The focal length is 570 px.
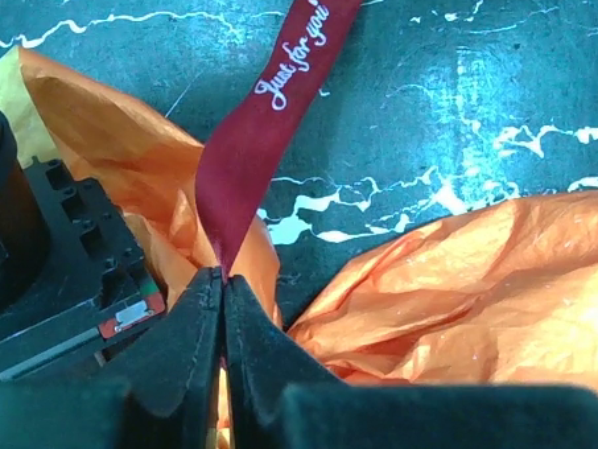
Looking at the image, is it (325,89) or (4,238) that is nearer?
(4,238)

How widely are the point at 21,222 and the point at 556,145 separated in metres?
0.20

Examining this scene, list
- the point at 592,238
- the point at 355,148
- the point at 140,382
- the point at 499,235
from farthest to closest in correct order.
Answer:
the point at 355,148 > the point at 499,235 > the point at 592,238 > the point at 140,382

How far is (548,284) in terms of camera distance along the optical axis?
0.19 m

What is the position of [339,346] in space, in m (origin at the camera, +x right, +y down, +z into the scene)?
(0.014, 0.045, 0.216)

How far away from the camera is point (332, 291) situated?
0.23 meters

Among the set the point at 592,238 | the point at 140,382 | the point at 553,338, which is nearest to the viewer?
the point at 140,382

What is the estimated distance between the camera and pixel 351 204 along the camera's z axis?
9.42 inches

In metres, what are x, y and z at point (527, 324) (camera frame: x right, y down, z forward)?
(0.067, 0.030, 0.180)

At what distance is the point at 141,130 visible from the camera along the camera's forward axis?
0.629 ft

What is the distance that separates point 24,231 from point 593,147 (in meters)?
0.21

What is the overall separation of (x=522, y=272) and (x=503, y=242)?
1.5 centimetres

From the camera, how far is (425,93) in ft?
0.78

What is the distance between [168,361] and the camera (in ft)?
0.28

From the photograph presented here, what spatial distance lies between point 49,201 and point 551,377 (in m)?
0.16

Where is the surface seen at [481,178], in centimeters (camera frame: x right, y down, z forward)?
(7.2, -1.8, 23.7)

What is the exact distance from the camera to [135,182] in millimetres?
206

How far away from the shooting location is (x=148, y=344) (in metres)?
0.09

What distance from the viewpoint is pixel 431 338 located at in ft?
0.65

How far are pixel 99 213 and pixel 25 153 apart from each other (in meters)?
0.05

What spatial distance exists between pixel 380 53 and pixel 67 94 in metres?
0.12

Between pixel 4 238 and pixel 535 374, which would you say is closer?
pixel 4 238
